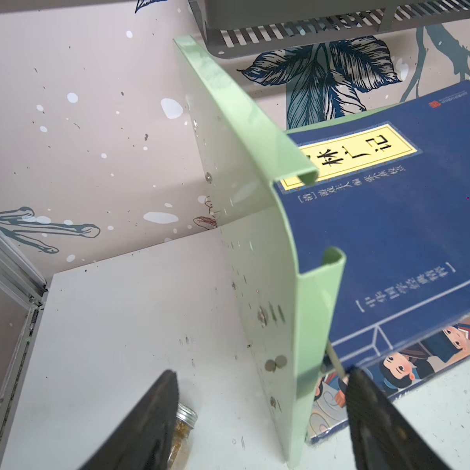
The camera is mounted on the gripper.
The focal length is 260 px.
Seen from my wrist camera, is the small jar at (185, 427) above or below my line, and how far? Round it. Spell it out.
Answer: down twenty-four centimetres
How far ahead of the fingertips, along the gripper's axis, is the small jar at (185, 427)? Round it. Spell it out.
Answer: twelve centimetres
Sideways, where's the small jar at (185, 427) compared to the fingertips? Round it. Spell it out.
Answer: left eight centimetres
